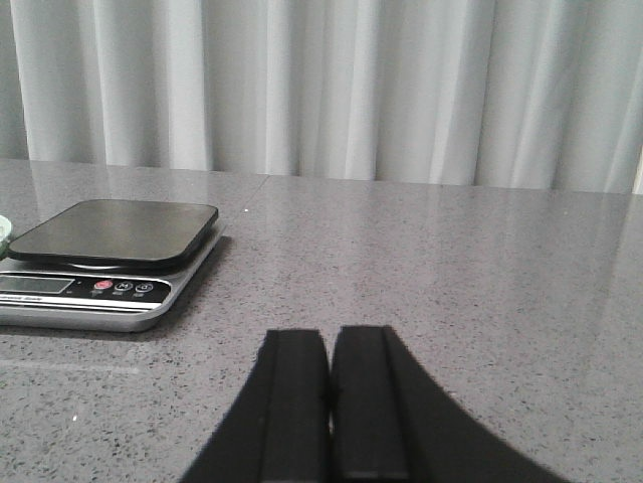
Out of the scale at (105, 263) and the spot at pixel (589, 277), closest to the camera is the scale at (105, 263).
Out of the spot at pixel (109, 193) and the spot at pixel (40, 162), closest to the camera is the spot at pixel (109, 193).
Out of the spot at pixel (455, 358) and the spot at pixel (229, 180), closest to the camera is the spot at pixel (455, 358).
